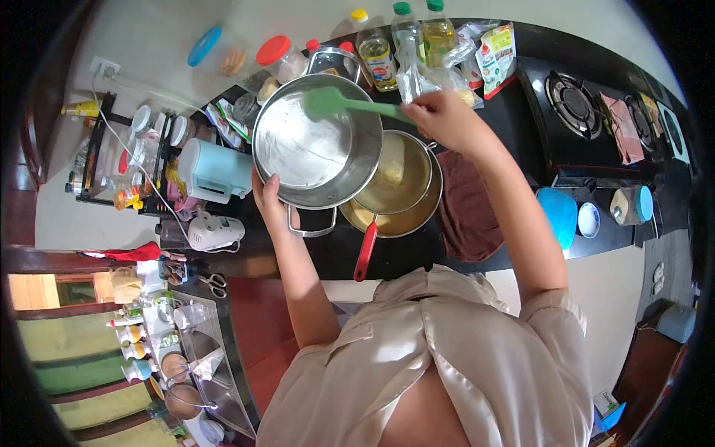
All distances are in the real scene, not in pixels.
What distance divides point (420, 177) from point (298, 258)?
0.961 ft

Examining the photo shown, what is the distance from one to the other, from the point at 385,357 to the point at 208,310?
3.144 feet

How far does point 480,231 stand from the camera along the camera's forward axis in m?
0.513

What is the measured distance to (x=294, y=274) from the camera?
36.6 cm

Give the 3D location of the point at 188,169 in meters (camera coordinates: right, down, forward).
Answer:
(-0.463, -0.163, 0.493)

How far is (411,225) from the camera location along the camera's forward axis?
1.685 ft

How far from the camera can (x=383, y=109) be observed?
0.278m

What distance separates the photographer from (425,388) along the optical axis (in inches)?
7.00

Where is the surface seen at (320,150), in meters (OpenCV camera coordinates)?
(-0.068, -0.147, 0.413)

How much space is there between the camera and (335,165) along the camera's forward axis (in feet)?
1.441

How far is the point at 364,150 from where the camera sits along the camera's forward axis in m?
0.408

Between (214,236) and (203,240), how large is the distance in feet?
0.126

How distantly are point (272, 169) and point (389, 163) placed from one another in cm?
26.2

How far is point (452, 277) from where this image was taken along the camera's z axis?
16.54 inches

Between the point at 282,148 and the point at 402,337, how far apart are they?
35.2 cm

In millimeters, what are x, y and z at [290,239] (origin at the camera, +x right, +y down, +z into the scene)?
(-106, 18, 356)

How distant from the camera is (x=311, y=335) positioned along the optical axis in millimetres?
374
